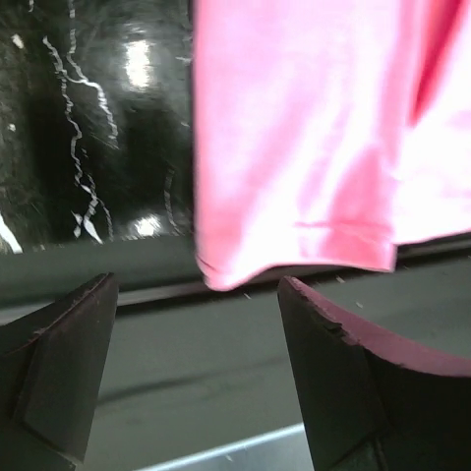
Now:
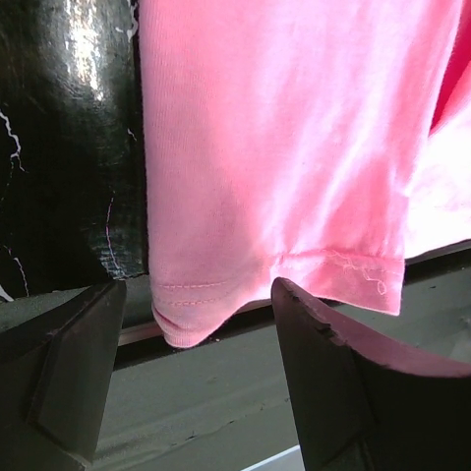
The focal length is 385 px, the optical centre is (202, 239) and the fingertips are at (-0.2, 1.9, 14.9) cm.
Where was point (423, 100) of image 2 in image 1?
[404, 102]
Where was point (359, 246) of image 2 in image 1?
[358, 216]
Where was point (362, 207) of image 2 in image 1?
[359, 187]
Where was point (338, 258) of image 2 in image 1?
[342, 227]
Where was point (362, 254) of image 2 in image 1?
[360, 222]
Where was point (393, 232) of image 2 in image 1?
[385, 205]
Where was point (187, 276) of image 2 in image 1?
[222, 233]
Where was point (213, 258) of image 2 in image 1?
[242, 222]
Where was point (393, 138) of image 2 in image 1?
[380, 131]
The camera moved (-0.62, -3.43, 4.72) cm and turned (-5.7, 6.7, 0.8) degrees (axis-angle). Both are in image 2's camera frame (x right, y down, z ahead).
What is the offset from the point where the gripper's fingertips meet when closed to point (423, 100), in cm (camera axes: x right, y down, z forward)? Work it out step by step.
In image 1: (404, 102)
Lens distortion: small
Corrected for the turn = (404, 102) rotated by (5.7, -6.7, -0.8) degrees = (354, 63)
Parallax in x = 354 - 423 = -69 px
Pixels from centre = 354 - 202 = 152 px
Depth = (focal length × move right - pixels from centre × move ahead) / parallax = (385 × (-0.62) - 152 × 4.72) / (-69) = (-238.7 - 717.44) / (-69) = -956.14 / (-69) = 13.9 cm
Right of the camera = (x - centre x) × depth / focal length = (423 - 202) × 13.9 / 385 = 8.0 cm
Down from the camera = (y - centre y) × depth / focal length = (100 - 239) × 13.9 / 385 = -5.0 cm
From the fingertips = (right, down, depth) - fingertips = (8.0, -5.0, 13.9) - (-0.2, 1.9, 14.9) = (8.2, -6.9, -1.0) cm
Between the fingers? no
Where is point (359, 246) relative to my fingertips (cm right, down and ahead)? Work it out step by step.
In image 1: (358, 216)
Lens distortion: small
Corrected for the turn = (358, 216) rotated by (5.7, -6.7, -0.8) degrees = (309, 177)
Parallax in y = 177 - 246 = -69 px
Pixels from centre = 177 - 239 = -62 px
Depth = (focal length × move down - pixels from centre × move ahead) / parallax = (385 × (-3.43) - (-62) × 4.72) / (-69) = (-1320.55 - (-292.64)) / (-69) = -1027.91 / (-69) = 14.9 cm
Right of the camera = (x - centre x) × depth / focal length = (359 - 202) × 14.9 / 385 = 6.1 cm
Down from the camera = (y - centre y) × depth / focal length = (246 - 239) × 14.9 / 385 = 0.3 cm
From the fingertips = (right, down, depth) - fingertips = (6.1, 0.3, 14.9) - (-0.2, 1.9, 14.9) = (6.3, -1.6, 0.0) cm
Between the fingers? no
